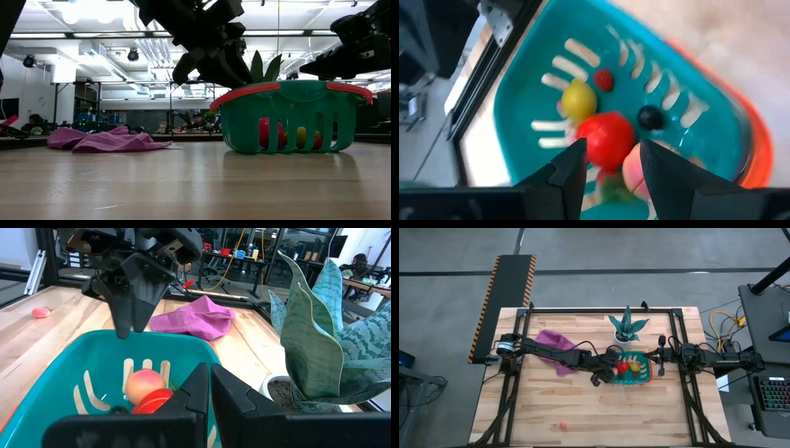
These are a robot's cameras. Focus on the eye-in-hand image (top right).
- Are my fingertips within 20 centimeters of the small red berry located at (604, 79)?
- yes
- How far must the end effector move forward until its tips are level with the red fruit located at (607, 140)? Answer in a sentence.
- Depth-wise, along the approach, the red fruit located at (607, 140) lies in front of the fingers by 7.7 centimeters.
